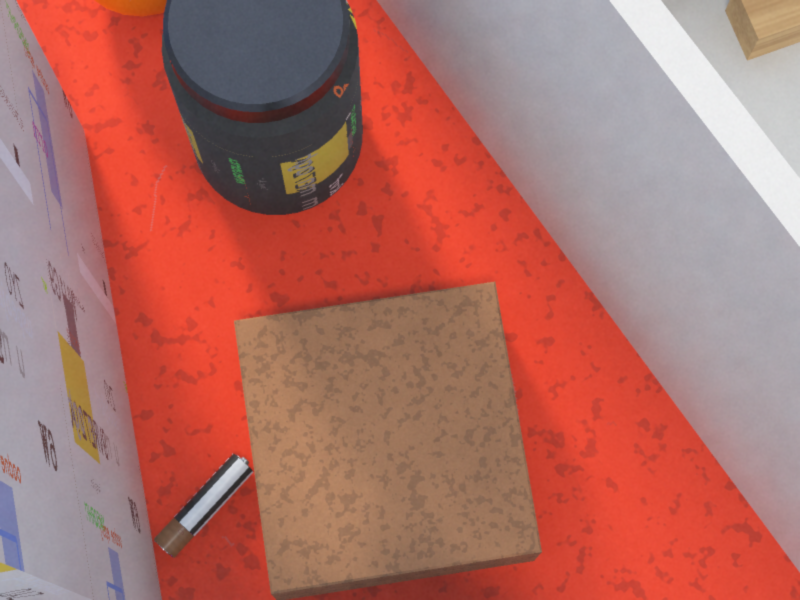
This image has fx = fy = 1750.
Straight-line distance, the point at (x=619, y=341) to the battery near (x=203, y=505)?
A: 0.172 meters
B: 0.116 meters
=> A
please estimate depth for the battery near (x=203, y=505)
A: 0.652 meters
B: 0.931 meters
C: 0.320 meters
D: 0.457 meters
=> A
Tell me how far into the scene the box near (x=386, y=441) sits, measured from the camera.
A: 1.209 meters
B: 0.329 meters
C: 2.315 meters
D: 0.631 meters
=> D
How far apart, point to point, are the box near (x=386, y=441) and the jar near (x=267, y=97)?
A: 0.136 meters
B: 0.066 meters
=> A
Tell me by how much the point at (x=619, y=341) is farther from the camera than the jar near (x=267, y=97).
A: 0.450 meters
B: 0.169 meters
C: 0.104 meters
D: 0.276 meters
=> C
how far between the point at (x=3, y=305) and the point at (x=313, y=226)
A: 0.048 meters
B: 0.260 meters
C: 0.085 meters
D: 0.148 meters
=> B
